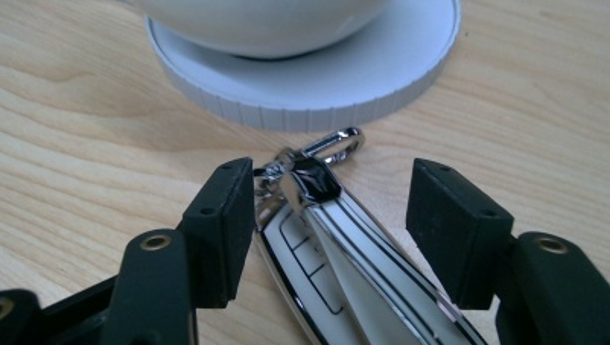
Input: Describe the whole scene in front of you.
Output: Your two dark gripper fingers are open on either side of what looks like a white and silver key fob with a shiny metal clasp. It lies on a light wood-grain surface. Behind it is a white, rounded object sitting on a pale round base with a ridged edge.
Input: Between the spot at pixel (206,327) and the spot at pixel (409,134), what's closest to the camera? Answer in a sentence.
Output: I'd say the spot at pixel (206,327).
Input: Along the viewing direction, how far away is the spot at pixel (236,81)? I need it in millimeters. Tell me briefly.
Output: Approximately 149 millimetres.
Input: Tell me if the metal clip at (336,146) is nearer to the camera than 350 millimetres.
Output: yes
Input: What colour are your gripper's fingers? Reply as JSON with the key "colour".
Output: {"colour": "black"}
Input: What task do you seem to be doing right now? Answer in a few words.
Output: Picking up a key fob
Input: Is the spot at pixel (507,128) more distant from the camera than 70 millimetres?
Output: yes
